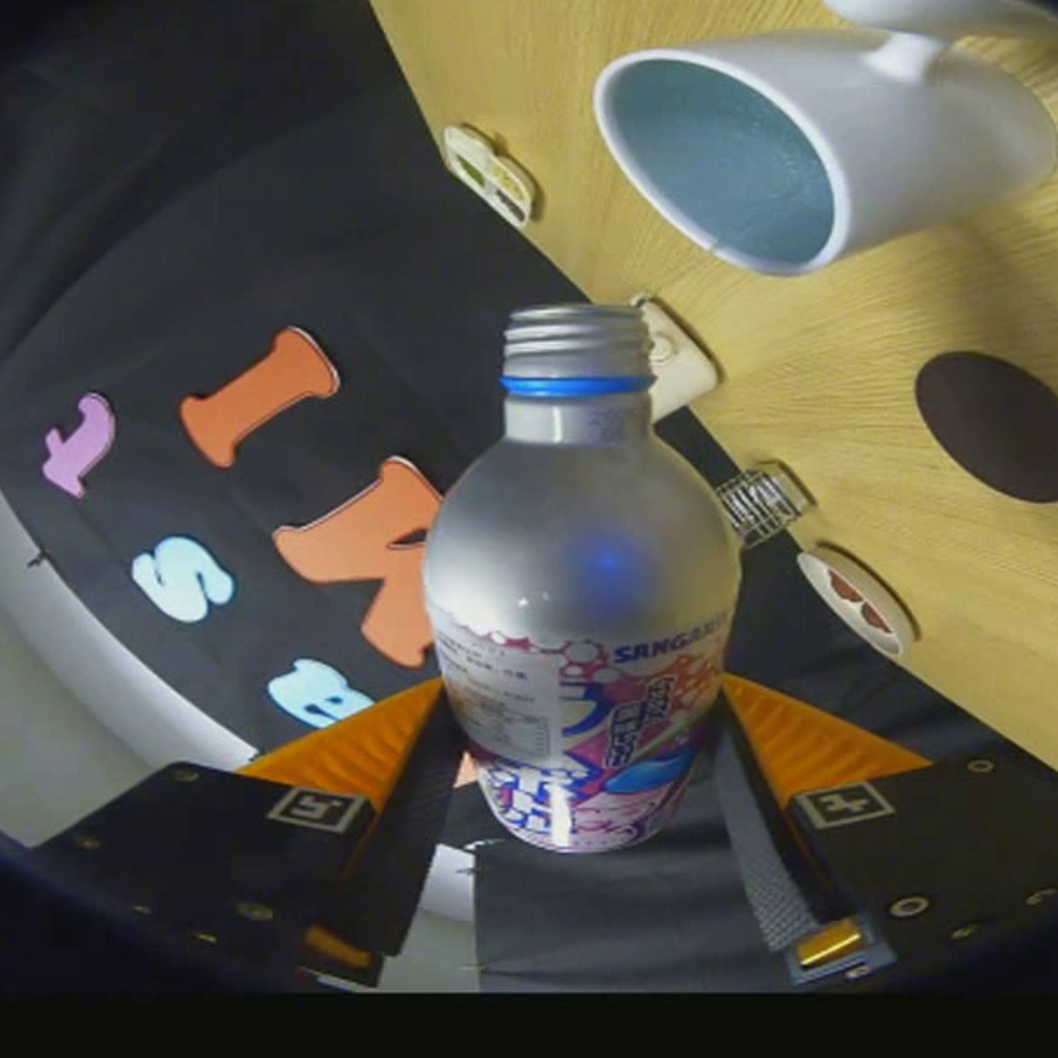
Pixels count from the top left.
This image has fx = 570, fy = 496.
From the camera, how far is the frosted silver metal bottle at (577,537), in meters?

0.092

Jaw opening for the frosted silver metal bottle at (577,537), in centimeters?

5.9

